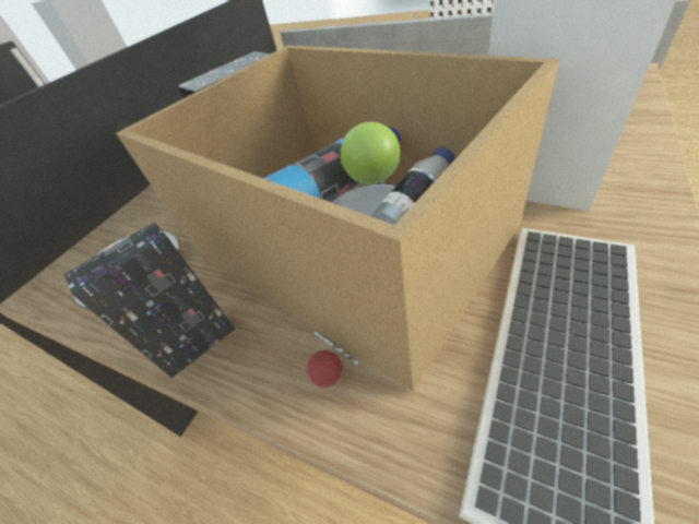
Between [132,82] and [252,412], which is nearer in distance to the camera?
[252,412]

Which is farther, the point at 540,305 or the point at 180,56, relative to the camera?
the point at 180,56

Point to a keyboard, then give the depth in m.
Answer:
(565, 392), 0.330 m

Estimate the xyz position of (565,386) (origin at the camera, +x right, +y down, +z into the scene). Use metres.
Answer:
(0.206, 0.119, 0.335)

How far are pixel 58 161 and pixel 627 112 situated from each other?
2.990 feet

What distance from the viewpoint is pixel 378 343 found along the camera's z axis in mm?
343

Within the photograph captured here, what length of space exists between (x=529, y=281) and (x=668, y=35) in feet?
2.464

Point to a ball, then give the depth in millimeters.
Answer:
(324, 368), 365 millimeters

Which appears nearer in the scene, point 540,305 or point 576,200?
point 540,305

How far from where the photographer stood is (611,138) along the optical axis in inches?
16.92

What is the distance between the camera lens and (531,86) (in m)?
0.324

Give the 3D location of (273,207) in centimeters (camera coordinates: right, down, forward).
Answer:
(-6.3, -4.5, 29.1)

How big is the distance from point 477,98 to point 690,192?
35.3 cm

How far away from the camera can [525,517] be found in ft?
0.901

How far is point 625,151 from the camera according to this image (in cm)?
58.6

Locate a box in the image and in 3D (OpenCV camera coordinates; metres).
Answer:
[151,299], at (-0.206, 0.039, 0.365)

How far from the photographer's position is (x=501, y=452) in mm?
305

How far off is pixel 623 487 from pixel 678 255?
30.6cm

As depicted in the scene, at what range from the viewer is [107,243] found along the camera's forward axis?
0.654m

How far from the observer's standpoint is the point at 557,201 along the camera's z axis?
1.705ft
